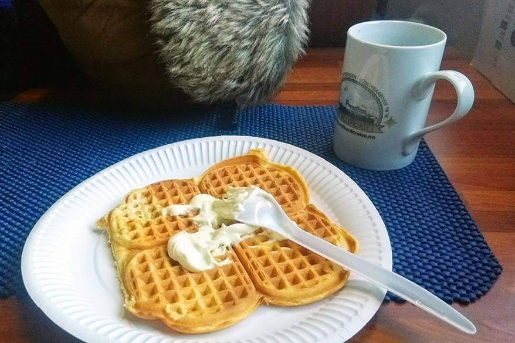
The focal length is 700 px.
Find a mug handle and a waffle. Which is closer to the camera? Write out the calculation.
Mug handle: pixel (426, 91), depth ~ 49.4 cm
Waffle: pixel (247, 257), depth ~ 41.3 cm
Compare the depths: 41.3 < 49.4
Answer: waffle
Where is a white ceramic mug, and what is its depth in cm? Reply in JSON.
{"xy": [391, 92], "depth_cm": 49.0}
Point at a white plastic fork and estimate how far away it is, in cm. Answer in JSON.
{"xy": [349, 260], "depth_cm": 39.5}
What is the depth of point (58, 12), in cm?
53.9
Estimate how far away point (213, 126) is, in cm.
59.1
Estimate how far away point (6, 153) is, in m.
0.547
